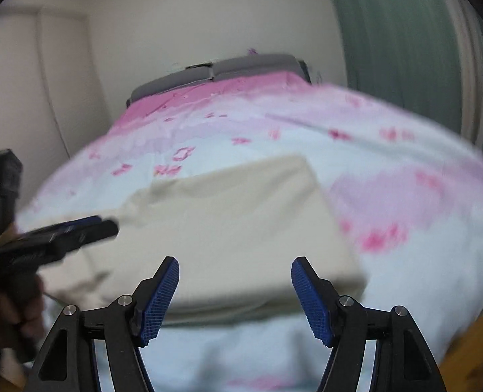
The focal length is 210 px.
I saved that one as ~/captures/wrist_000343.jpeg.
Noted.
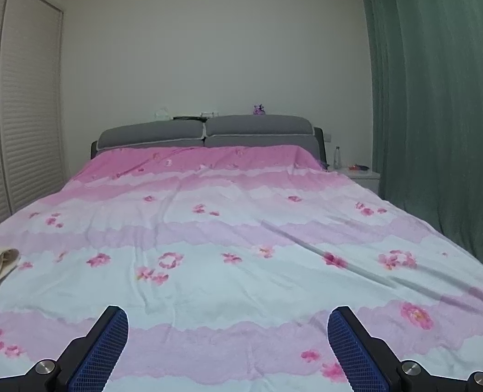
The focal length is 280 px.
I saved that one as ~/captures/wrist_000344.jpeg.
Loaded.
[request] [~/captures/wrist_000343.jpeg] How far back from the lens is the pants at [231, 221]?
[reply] approx. 27.3 cm
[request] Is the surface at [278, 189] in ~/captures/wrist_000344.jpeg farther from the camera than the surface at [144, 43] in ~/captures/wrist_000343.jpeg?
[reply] no
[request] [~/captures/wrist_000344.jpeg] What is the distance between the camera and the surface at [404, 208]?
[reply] approx. 193.7 cm
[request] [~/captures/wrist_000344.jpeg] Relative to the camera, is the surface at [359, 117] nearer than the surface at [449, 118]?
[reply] no
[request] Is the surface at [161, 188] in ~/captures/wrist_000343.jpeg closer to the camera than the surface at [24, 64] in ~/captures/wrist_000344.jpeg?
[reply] yes
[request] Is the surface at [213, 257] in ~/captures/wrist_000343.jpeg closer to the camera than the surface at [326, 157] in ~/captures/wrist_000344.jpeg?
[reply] yes
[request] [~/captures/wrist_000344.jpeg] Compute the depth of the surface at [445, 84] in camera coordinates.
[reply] approx. 138.3 cm
